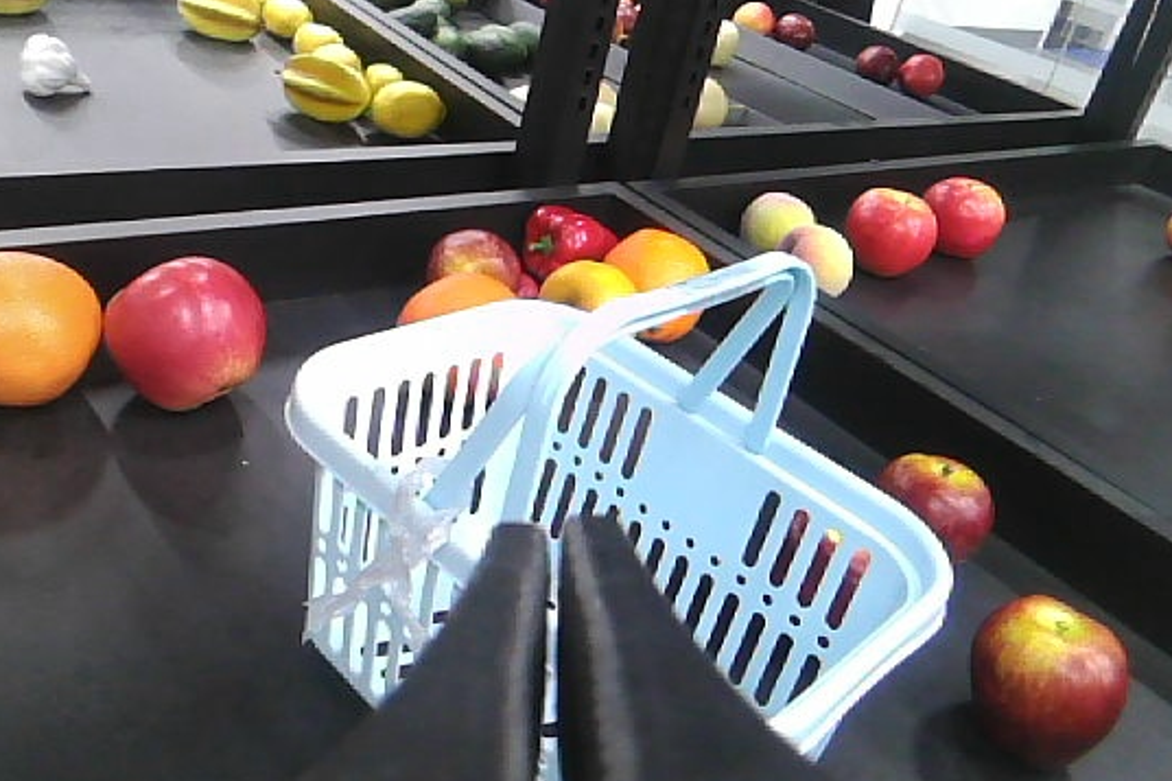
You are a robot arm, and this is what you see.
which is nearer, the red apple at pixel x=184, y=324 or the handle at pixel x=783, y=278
the handle

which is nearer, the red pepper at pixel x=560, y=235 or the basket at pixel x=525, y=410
the basket

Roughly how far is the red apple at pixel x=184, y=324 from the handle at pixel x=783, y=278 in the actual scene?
about 37 centimetres

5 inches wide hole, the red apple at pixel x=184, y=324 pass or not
yep

